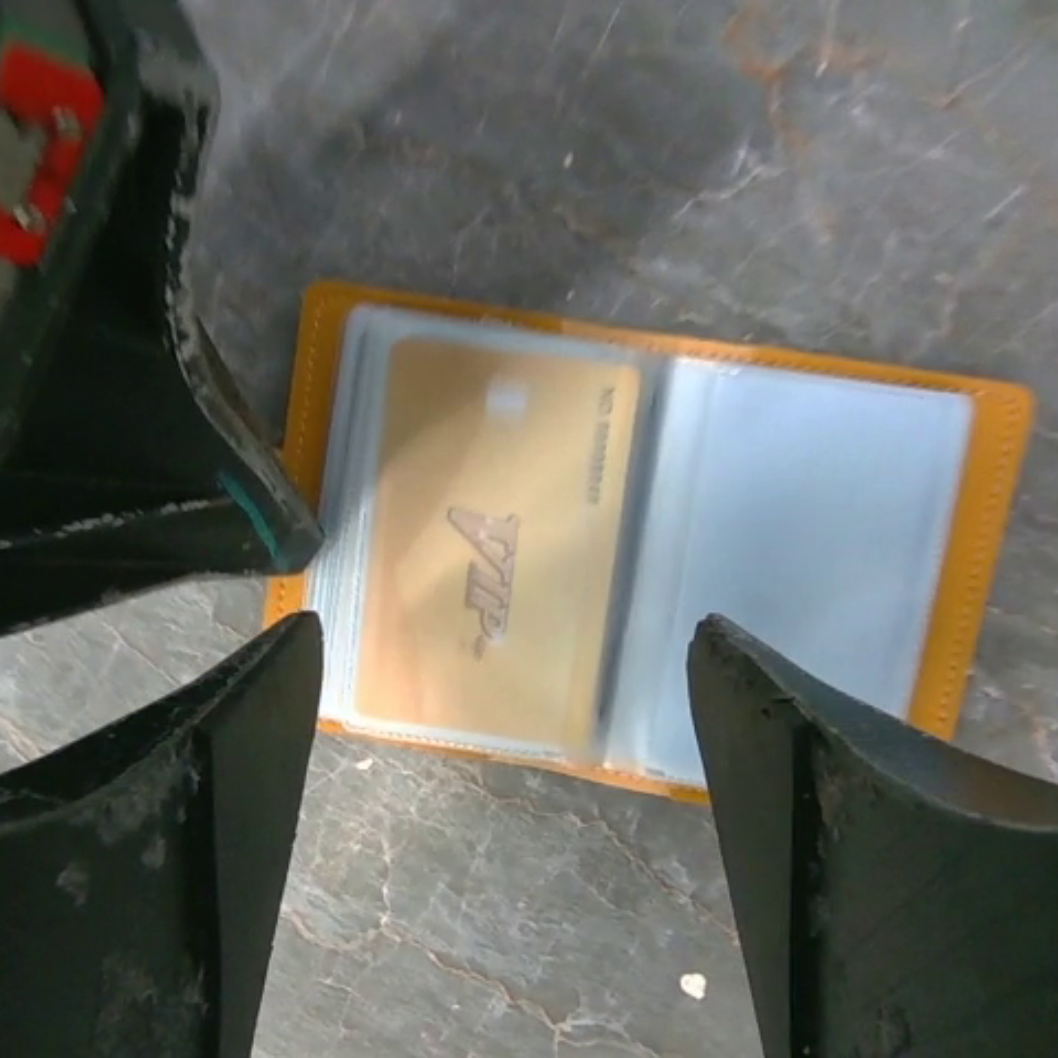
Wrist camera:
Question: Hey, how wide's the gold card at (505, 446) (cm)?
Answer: I'd estimate 5.7 centimetres.

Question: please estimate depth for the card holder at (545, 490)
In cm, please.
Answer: Depth: 19.9 centimetres.

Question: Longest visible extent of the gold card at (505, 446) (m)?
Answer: It's 0.089 metres long.

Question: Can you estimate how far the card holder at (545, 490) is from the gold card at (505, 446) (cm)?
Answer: It's about 1.4 centimetres.

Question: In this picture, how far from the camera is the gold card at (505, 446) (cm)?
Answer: Roughly 19.8 centimetres.

